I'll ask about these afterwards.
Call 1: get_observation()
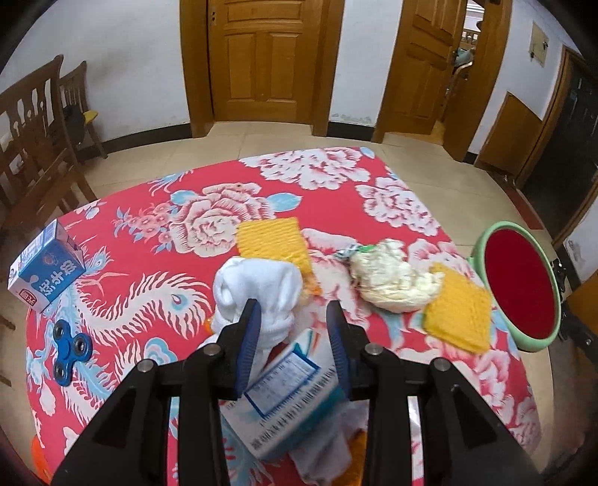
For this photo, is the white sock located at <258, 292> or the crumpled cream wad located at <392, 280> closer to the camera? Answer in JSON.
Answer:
{"result": "white sock"}
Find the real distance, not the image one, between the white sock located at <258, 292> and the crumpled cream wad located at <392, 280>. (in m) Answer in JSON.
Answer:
{"result_m": 0.098}
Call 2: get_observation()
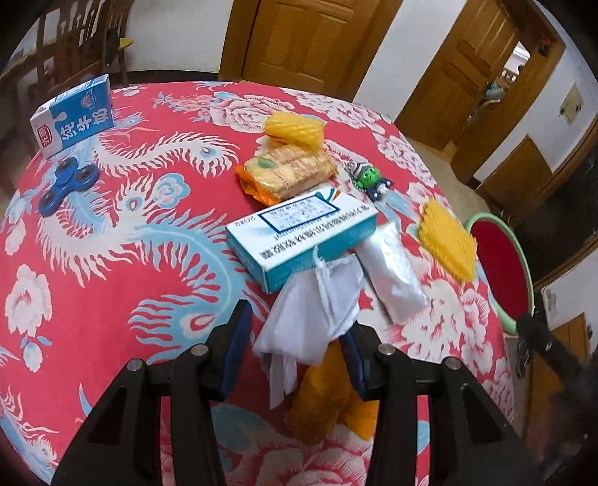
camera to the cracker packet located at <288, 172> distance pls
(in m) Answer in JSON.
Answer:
{"result_m": 0.170}
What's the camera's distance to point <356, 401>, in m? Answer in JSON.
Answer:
{"result_m": 0.102}
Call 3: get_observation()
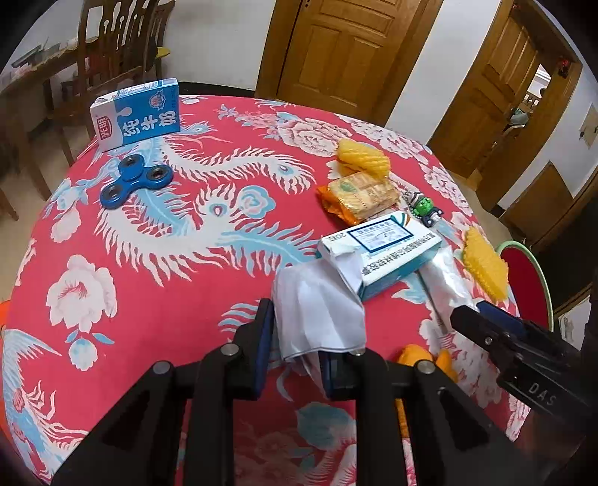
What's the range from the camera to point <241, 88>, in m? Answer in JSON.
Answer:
{"result_m": 1.416}
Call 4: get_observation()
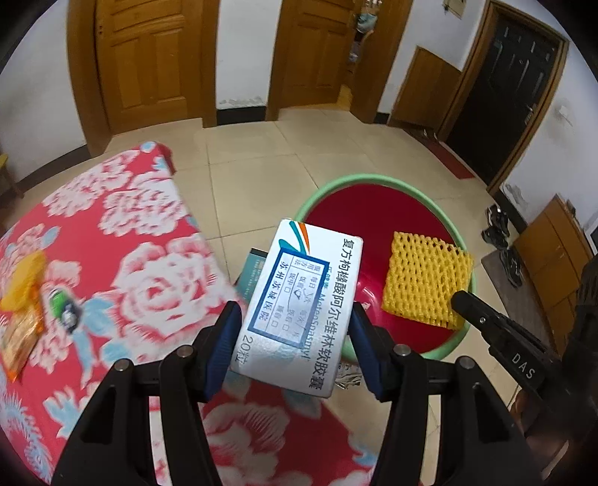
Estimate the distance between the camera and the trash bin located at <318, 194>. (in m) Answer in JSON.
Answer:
{"result_m": 0.274}
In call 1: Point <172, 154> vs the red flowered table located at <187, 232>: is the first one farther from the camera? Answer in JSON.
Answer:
{"result": true}
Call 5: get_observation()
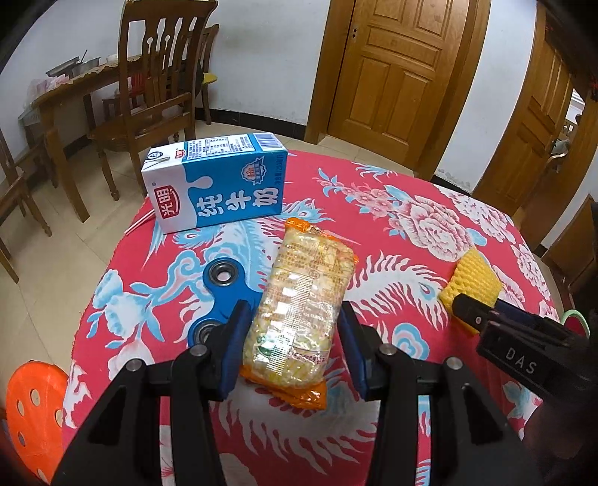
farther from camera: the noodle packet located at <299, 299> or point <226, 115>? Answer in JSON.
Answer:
{"result": "point <226, 115>"}
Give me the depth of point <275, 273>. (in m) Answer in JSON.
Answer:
{"result_m": 0.119}
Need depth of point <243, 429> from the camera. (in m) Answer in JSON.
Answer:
{"result_m": 0.092}
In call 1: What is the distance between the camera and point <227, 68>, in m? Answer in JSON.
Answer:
{"result_m": 1.261}
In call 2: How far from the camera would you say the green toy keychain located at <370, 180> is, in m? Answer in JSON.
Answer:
{"result_m": 0.208}
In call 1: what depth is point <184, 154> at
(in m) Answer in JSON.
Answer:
{"result_m": 1.322}
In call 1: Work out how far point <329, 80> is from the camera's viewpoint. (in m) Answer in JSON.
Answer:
{"result_m": 1.186}
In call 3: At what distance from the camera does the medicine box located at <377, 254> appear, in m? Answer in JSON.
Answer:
{"result_m": 0.143}
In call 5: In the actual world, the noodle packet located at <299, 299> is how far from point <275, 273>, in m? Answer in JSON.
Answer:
{"result_m": 0.019}
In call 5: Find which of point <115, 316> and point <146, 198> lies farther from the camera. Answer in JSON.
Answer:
{"result": "point <146, 198>"}
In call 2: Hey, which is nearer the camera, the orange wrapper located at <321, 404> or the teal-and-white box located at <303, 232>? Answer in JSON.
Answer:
{"result": "orange wrapper"}
